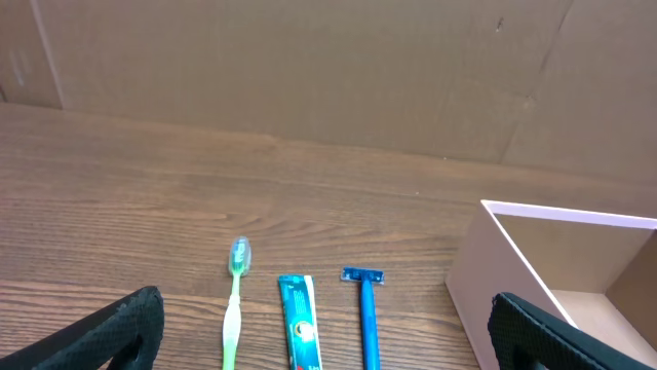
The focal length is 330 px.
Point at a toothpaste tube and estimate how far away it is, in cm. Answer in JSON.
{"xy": [298, 289], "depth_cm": 30.0}
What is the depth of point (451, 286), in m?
0.337
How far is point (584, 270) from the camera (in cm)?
34.3
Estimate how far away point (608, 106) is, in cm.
59.0
